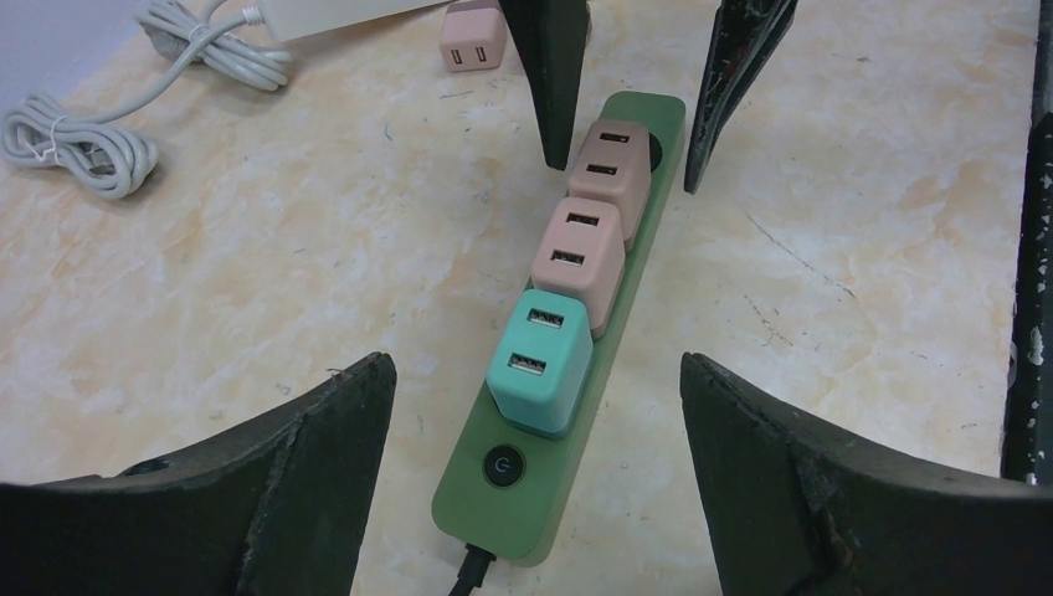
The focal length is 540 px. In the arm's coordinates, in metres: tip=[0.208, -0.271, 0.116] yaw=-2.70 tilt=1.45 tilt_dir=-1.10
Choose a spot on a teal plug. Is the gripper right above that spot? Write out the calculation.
Teal plug: pixel (539, 365)
Where the gripper would land: (560, 416)
Offset right in the image ≈ -0.004 m
Offset up in the image ≈ 0.014 m
Image right, in the arm's axes = (cos(yaw), sin(yaw)) = (cos(-2.70), sin(-2.70)) = (-0.904, -0.427)
Image up, in the arm's axes = (-sin(yaw), cos(yaw)) = (0.427, -0.904)
Move = offset right × image right + offset up × image up = -0.004 × (-0.904, -0.427) + 0.014 × (0.427, -0.904) = (0.010, -0.011) m
Target = tip + move = (0.208, -0.271) + (0.010, -0.011) = (0.218, -0.282) m
Length of the move = √(0.010² + (-0.011)²) = 0.015 m
Lined up (within 0.02 m)? 0.015 < 0.02, so yes
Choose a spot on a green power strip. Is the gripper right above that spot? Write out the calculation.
Green power strip: pixel (506, 518)
Where the gripper would land: (560, 416)
Offset right in the image ≈ -0.027 m
Offset up in the image ≈ -0.025 m
Image right, in the arm's axes = (cos(yaw), sin(yaw)) = (cos(-2.70), sin(-2.70)) = (-0.904, -0.427)
Image up, in the arm's axes = (-sin(yaw), cos(yaw)) = (0.427, -0.904)
Move = offset right × image right + offset up × image up = -0.027 × (-0.904, -0.427) + (-0.025) × (0.427, -0.904) = (0.014, 0.034) m
Target = tip + move = (0.208, -0.271) + (0.014, 0.034) = (0.222, -0.237) m
Length of the move = √(0.014² + 0.034²) = 0.037 m
Lined up (within 0.02 m)? 0.037 ≥ 0.02, so no
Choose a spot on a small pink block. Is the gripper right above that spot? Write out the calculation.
Small pink block: pixel (473, 25)
Where the gripper would land: (560, 416)
Offset right in the image ≈ -0.059 m
Offset up in the image ≈ 0.297 m
Image right, in the arm's axes = (cos(yaw), sin(yaw)) = (cos(-2.70), sin(-2.70)) = (-0.904, -0.427)
Image up, in the arm's axes = (-sin(yaw), cos(yaw)) = (0.427, -0.904)
Move = offset right × image right + offset up × image up = -0.059 × (-0.904, -0.427) + 0.297 × (0.427, -0.904) = (0.180, -0.243) m
Target = tip + move = (0.208, -0.271) + (0.180, -0.243) = (0.388, -0.514) m
Length of the move = √(0.180² + (-0.243)²) = 0.302 m
Lined up (within 0.02 m)? 0.302 ≥ 0.02, so no
